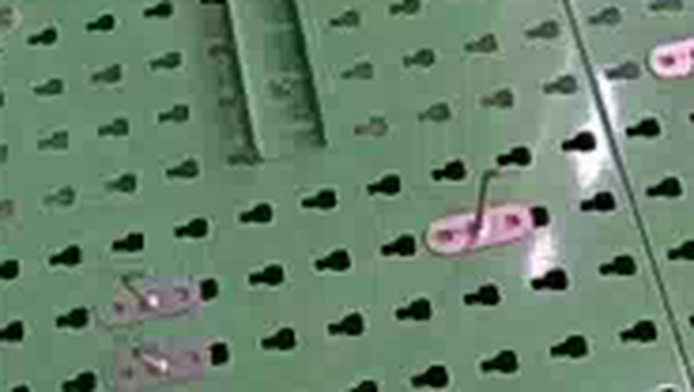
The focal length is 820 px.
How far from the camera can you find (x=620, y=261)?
0.687 meters

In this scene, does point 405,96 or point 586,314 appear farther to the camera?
point 405,96

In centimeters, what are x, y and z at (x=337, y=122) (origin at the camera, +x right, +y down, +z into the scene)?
(-0.8, -6.4, 73.7)

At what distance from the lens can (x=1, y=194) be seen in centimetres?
73.3

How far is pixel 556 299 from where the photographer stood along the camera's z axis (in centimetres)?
66.1

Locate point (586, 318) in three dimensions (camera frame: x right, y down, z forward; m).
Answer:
(0.194, 0.100, 0.654)

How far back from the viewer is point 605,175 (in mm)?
700

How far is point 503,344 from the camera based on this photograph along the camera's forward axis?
2.131ft

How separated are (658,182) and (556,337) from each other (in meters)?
0.162

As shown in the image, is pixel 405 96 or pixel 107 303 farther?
pixel 405 96

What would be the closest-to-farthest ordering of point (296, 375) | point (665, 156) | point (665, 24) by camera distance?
point (296, 375)
point (665, 156)
point (665, 24)

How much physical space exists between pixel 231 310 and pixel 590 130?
13.59 inches

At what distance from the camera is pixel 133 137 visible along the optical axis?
0.745m

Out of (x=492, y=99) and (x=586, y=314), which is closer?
(x=586, y=314)

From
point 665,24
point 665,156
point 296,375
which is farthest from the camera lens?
point 665,24

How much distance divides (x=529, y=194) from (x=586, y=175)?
0.168 feet

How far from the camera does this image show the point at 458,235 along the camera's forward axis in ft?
2.254

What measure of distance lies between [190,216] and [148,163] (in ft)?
0.217

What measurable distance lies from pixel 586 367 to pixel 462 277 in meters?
0.123

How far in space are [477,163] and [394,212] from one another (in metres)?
0.084

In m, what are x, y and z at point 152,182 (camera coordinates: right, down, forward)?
(-0.173, -0.010, 0.728)

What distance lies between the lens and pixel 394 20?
0.772 m

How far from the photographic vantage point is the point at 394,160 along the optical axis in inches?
28.30
